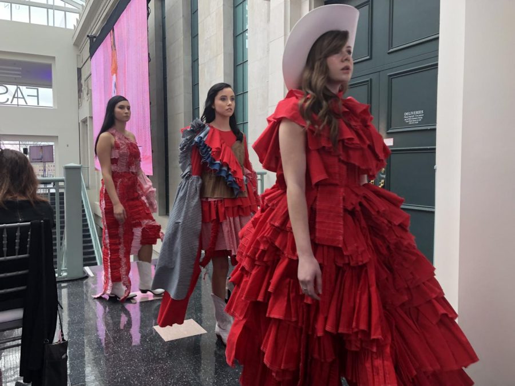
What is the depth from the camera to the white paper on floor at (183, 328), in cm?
280.3
